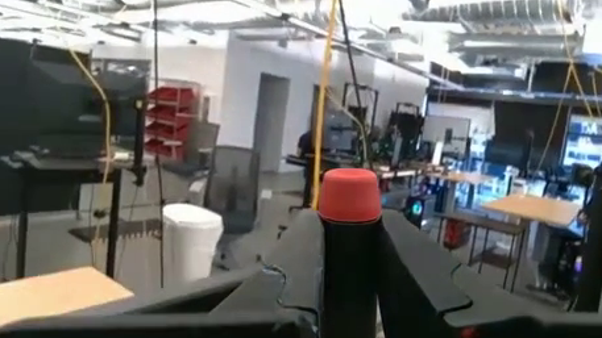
Which of the spot at pixel (368, 1) and the red-capped screwdriver at pixel (349, 195) is the camera farther from?
the spot at pixel (368, 1)
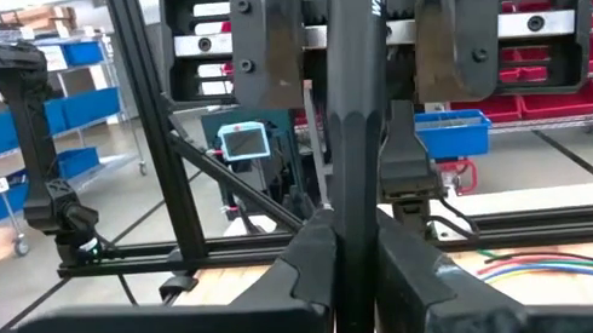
Which of the black-handled screwdriver at pixel (353, 56) and the spot at pixel (585, 291) is the camera farther from?
the spot at pixel (585, 291)
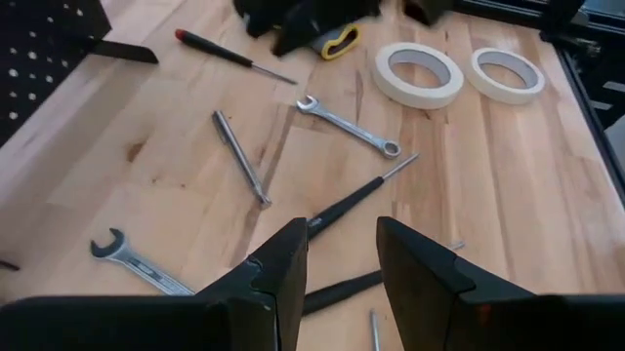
Which of the slim black-handled screwdriver at pixel (344, 206) and the spot at pixel (473, 34) is the camera farther from?
the spot at pixel (473, 34)
